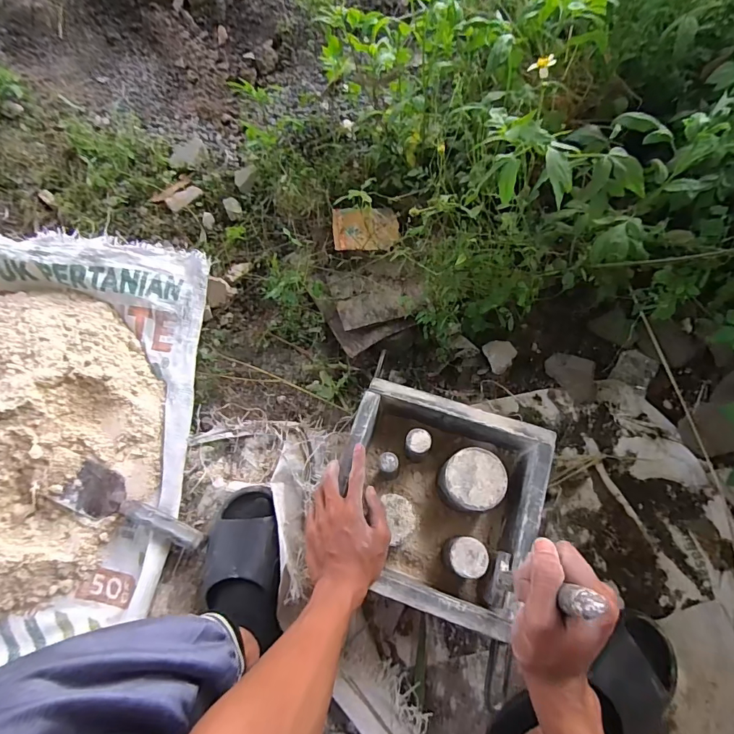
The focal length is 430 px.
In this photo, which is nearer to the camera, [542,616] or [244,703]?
[244,703]

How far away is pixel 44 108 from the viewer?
0.895 m

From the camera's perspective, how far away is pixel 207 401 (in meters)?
0.694

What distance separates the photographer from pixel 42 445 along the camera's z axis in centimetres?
63.3

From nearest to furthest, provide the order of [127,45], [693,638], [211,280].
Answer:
[693,638] → [211,280] → [127,45]

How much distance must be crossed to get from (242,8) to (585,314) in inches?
39.43

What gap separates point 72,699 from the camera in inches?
8.52

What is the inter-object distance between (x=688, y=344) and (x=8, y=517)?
1.027 metres

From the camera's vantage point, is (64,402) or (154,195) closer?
(64,402)

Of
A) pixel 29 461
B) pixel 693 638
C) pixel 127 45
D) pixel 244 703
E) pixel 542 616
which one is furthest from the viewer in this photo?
pixel 127 45

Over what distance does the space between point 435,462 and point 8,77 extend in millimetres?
1156

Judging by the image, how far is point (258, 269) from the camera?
0.771 meters

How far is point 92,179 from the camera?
0.829m

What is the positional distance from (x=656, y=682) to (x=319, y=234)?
0.774 meters

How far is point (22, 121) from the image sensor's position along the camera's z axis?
88.4 centimetres

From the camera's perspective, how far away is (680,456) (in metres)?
0.621

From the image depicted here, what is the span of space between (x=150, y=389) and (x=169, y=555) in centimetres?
25.8

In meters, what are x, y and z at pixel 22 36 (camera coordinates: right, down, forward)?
(-0.784, -0.753, 0.980)

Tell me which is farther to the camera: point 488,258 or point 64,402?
point 64,402

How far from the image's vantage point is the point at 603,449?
652 millimetres

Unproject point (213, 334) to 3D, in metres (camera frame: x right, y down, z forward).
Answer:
(-0.271, -0.058, 0.757)

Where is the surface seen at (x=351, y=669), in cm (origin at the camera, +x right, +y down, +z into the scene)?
(-2.0, 38.6, 54.9)

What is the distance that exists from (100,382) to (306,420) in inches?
13.02
